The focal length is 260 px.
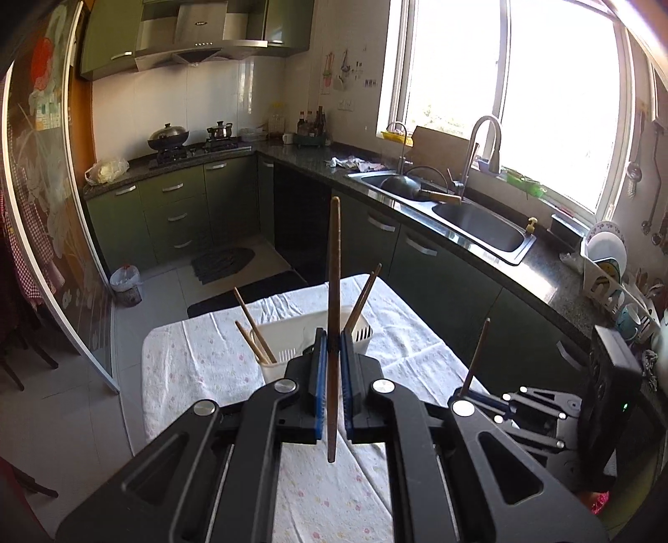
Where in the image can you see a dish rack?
(609, 280)

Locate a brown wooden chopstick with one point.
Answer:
(334, 267)

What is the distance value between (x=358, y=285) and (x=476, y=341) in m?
0.46

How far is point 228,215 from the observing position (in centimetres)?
178.9

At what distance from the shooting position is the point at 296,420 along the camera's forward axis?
67 mm

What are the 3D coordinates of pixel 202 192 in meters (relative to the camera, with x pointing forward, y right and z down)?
(1.554, -0.896, -0.562)

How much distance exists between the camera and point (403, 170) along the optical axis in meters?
1.25

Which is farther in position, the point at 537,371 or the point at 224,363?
the point at 537,371

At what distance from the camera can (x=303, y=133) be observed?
5.698 ft

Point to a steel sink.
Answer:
(480, 226)

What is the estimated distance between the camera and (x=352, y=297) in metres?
0.60

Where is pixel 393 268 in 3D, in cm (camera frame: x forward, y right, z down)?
(95.3, 23.4, -2.0)

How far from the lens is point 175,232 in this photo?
5.176 ft

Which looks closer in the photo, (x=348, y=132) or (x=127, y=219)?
(x=127, y=219)

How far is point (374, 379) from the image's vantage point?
0.09 m

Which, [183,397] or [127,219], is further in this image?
[127,219]

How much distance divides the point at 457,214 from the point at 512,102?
2.315 feet

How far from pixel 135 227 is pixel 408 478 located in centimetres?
190.5

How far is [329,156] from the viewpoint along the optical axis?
1453 mm

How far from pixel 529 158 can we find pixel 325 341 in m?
1.36
